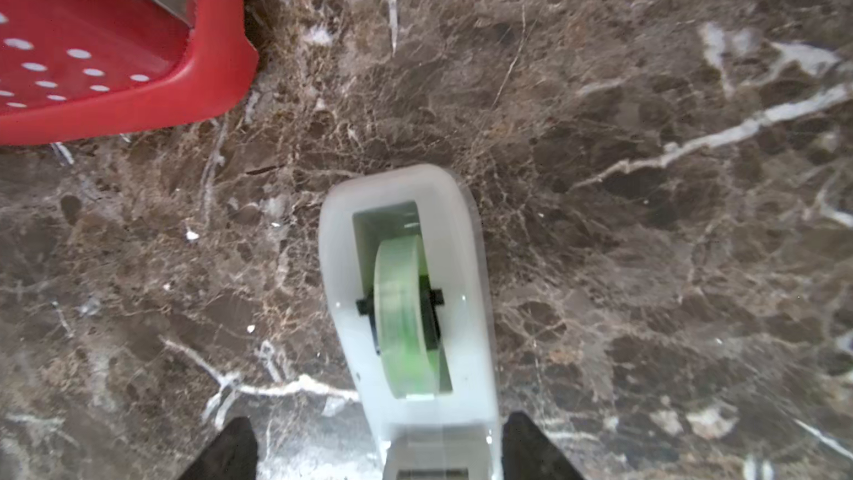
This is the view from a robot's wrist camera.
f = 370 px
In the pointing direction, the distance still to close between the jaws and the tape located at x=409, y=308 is 3 cm.
